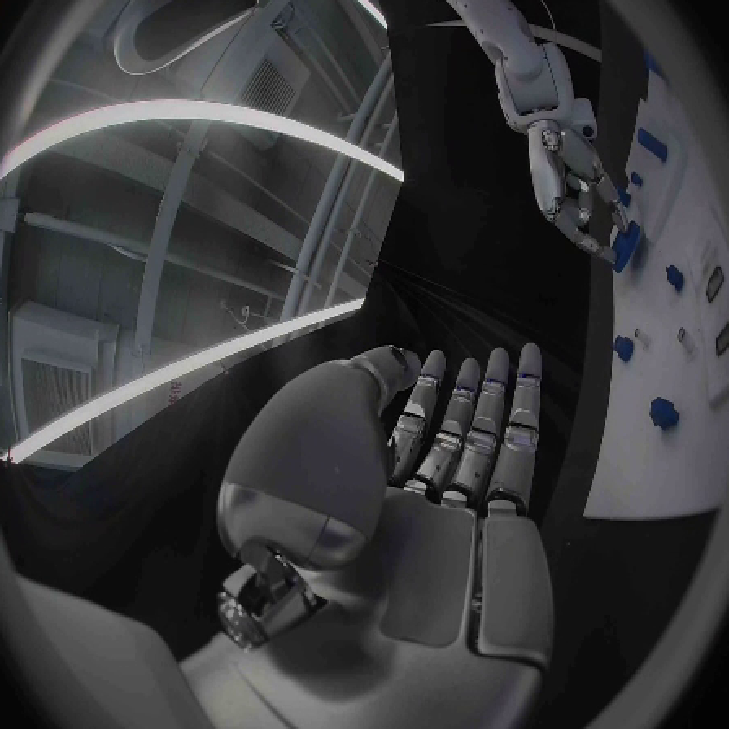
the point at (240, 404) depth from viewpoint:
71 centimeters
less depth (the point at (191, 202) vs the point at (466, 311)):
the point at (466, 311)
farther object (the point at (254, 205) | the point at (183, 174)):
the point at (254, 205)
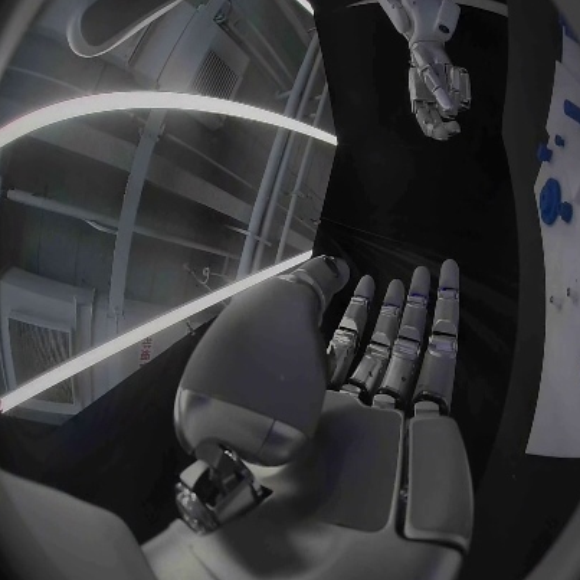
the point at (254, 138) depth from viewpoint:
233 centimeters
less depth (the point at (346, 205) vs the point at (408, 277)):
the point at (408, 277)
farther object (the point at (216, 249) | the point at (369, 130)):
the point at (216, 249)
